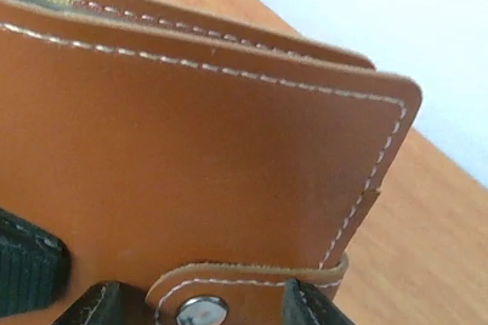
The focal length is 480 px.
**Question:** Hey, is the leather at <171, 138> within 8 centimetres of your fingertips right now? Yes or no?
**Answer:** Yes

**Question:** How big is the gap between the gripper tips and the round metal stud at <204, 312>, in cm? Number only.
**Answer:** 0.5

